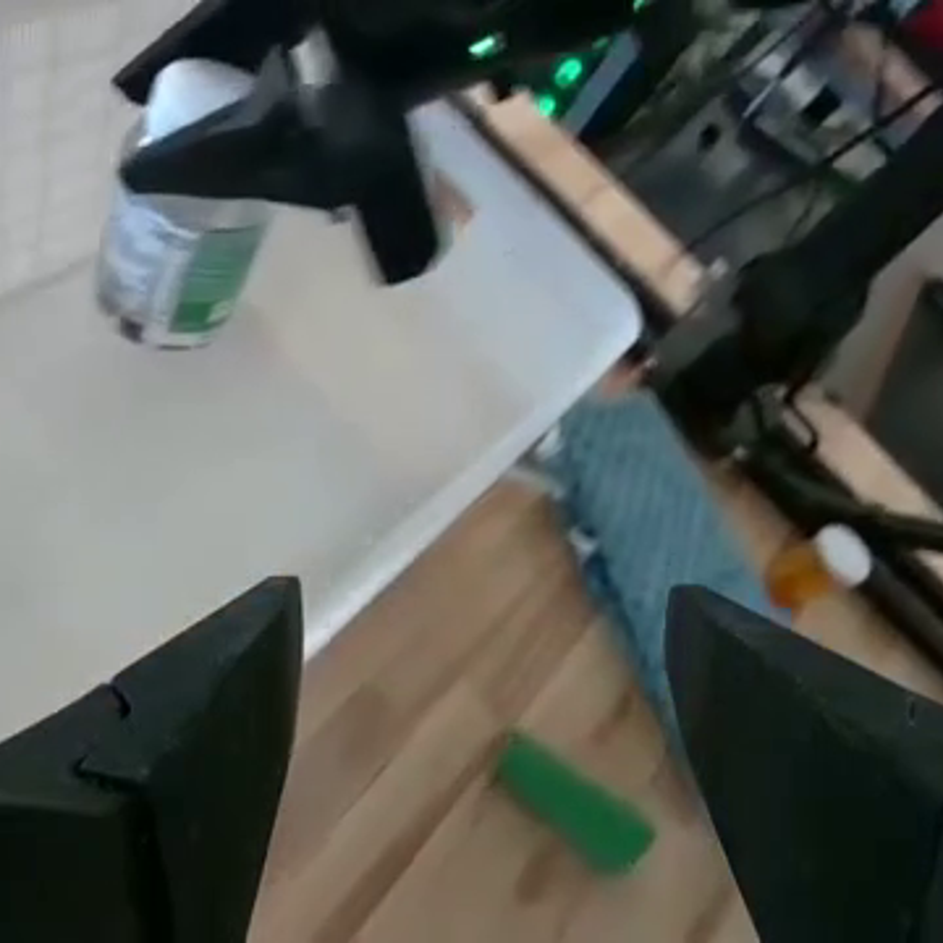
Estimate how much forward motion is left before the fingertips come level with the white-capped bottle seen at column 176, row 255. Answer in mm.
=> Still 263 mm.
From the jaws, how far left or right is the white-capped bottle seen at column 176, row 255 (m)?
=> 0.111 m left, approximately.
